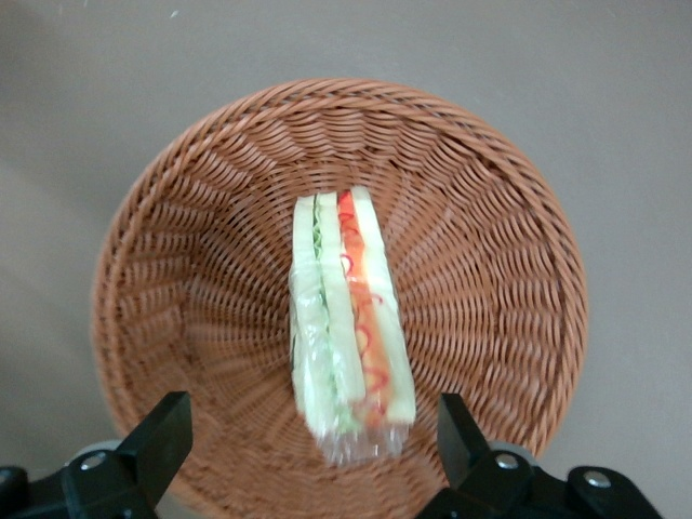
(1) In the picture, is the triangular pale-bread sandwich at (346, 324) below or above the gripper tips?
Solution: above
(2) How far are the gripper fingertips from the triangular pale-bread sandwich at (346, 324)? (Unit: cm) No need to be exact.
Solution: 5 centimetres
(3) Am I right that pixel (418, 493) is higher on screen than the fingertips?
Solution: no
